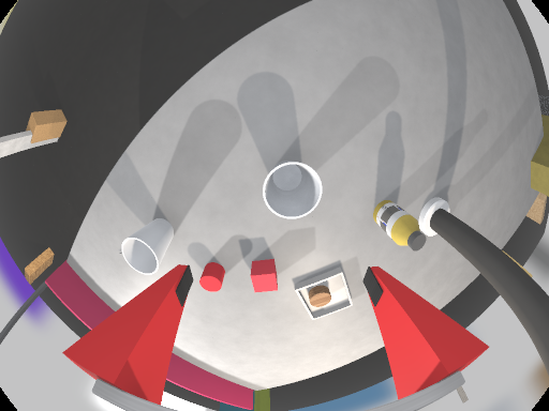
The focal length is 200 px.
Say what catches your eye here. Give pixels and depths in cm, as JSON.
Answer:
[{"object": "cube", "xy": [264, 275], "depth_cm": 35.5}, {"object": "bottle", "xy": [399, 225], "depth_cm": 28.3}, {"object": "tray", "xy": [335, 289], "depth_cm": 43.2}, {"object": "cylinder", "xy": [212, 277], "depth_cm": 35.8}, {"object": "cup", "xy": [292, 189], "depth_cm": 33.8}]

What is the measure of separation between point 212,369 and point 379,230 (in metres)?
0.798

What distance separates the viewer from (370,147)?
0.318 m

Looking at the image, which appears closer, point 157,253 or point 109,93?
point 157,253

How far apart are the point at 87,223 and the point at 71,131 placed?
48.38 inches

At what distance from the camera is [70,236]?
1.167m

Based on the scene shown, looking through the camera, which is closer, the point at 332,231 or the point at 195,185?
the point at 195,185

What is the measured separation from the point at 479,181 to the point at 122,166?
2.745 ft

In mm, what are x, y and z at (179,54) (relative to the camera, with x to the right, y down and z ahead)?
(-495, -792, 782)

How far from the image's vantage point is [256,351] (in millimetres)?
539

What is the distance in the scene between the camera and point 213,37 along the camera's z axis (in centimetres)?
76.3

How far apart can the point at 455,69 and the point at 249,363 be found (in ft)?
3.417

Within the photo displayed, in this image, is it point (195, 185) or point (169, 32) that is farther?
point (169, 32)

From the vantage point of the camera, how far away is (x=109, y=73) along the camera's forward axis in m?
0.764

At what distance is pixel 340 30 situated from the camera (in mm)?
240

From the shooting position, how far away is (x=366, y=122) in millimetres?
302

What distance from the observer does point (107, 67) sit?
0.746 m

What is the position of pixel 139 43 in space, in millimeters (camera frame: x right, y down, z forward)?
(-766, -924, 721)
